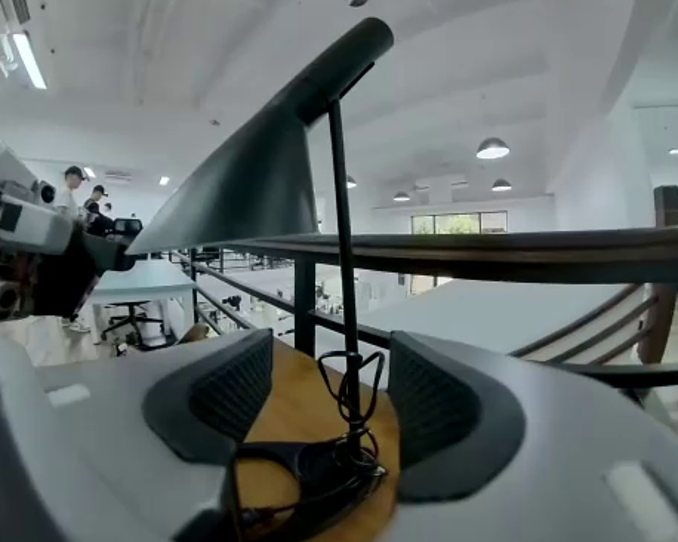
Operator: Determine whether the point at (x=176, y=57) or the point at (x=172, y=92) is closer to the camera.
Robot: the point at (x=176, y=57)
Operator: how far past the point at (x=486, y=107) is the point at (x=394, y=120), depth-wise
(in feet) No need to be exact.
Robot: approx. 3 feet
Operator: how far away is the point at (x=358, y=163) from the camera in this shot
(in feet) No need to be exact.
Robot: approx. 19 feet
Operator: Given the point at (x=230, y=30) and the point at (x=481, y=216), return the one closer to the camera.
Robot: the point at (x=230, y=30)
Operator: Between the point at (x=176, y=57) and the point at (x=358, y=163), how far is it? (in feet) No need to be exact.
Robot: approx. 16 feet
Operator: what's the real distance the point at (x=394, y=120) to the point at (x=230, y=30)
(in feet) No need to be exact.
Robot: approx. 11 feet
